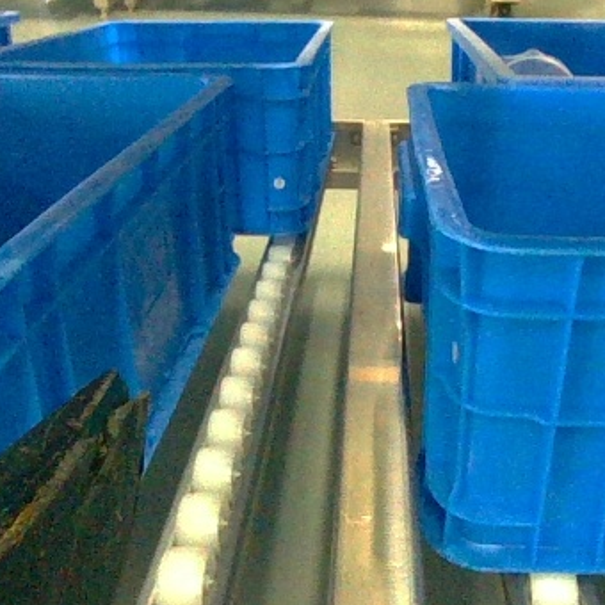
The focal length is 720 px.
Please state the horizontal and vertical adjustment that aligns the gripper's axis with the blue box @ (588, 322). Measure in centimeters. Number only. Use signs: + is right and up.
[+7.0, -9.5]
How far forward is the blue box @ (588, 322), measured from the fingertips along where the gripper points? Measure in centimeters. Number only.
14.3
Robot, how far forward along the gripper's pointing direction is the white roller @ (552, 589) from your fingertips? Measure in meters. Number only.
0.125
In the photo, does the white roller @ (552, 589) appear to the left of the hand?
no
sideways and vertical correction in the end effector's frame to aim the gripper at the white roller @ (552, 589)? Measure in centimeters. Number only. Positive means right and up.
[+6.9, -23.4]
